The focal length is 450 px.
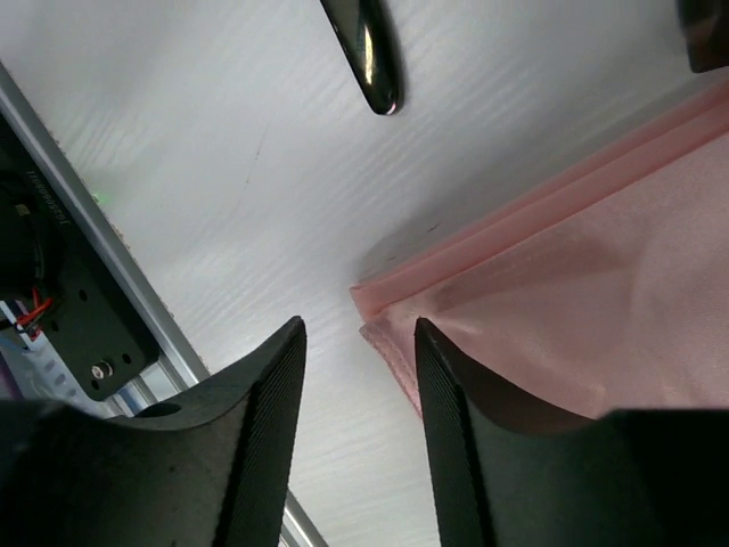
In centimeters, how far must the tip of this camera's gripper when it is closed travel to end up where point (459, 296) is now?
3.6

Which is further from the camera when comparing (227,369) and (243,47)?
(243,47)

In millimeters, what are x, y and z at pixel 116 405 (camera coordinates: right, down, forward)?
(-149, 79, 263)

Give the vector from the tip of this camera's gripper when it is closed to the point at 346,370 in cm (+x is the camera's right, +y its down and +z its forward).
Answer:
(-0.5, 2.3, 3.8)

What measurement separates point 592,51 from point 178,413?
13.1 cm

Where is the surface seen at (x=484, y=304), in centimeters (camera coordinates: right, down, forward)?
(4.0, 1.1, 14.9)

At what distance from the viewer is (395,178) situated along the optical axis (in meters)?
0.152

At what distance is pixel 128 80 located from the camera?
0.187 m

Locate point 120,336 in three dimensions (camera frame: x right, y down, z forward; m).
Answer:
(-0.128, 0.033, 0.230)

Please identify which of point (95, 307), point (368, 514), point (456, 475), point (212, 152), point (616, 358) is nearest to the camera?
point (456, 475)

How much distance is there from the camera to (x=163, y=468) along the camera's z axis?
0.166 feet

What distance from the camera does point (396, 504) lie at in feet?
0.656

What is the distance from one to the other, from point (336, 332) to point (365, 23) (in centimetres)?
11.2

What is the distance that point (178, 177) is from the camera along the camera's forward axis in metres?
0.192

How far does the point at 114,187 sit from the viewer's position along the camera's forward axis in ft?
0.690

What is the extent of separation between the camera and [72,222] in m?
0.228

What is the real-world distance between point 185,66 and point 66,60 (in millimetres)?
70

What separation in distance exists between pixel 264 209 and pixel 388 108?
6.6 centimetres

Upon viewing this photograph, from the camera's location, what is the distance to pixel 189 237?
0.201 meters

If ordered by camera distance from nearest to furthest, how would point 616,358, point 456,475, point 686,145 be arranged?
1. point 456,475
2. point 686,145
3. point 616,358

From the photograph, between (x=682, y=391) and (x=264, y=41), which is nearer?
(x=682, y=391)

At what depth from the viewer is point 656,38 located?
112 mm

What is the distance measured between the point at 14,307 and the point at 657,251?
34.5 cm

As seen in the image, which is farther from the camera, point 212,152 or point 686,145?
point 212,152

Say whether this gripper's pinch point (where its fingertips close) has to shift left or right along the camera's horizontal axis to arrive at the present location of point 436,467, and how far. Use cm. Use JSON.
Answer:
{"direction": "right", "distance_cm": 2.1}

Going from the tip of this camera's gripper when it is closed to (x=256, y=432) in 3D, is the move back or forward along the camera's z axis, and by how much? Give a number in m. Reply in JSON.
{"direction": "back", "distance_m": 0.062}

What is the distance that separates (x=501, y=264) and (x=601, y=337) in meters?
0.038
